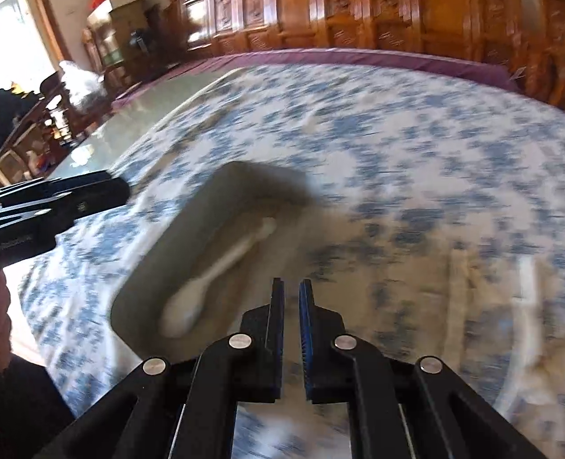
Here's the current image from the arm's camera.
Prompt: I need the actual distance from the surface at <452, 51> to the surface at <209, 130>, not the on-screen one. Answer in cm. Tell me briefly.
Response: Just about 105.9 cm.

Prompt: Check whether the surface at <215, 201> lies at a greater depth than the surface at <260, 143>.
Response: No

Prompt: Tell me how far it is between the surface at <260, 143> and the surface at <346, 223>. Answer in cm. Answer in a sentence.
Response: They're about 19.7 cm apart.

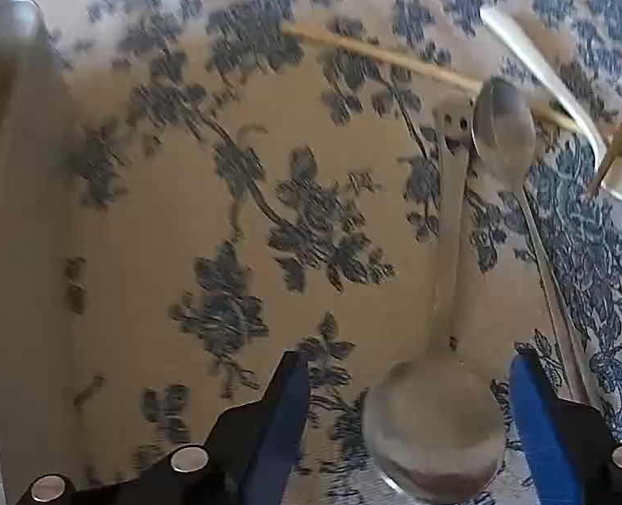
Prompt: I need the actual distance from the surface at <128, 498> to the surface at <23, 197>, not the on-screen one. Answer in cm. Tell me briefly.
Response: Just about 10.0 cm.

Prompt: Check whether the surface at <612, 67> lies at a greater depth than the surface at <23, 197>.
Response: Yes

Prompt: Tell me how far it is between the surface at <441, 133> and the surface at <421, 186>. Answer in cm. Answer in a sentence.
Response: They're about 2.8 cm apart.

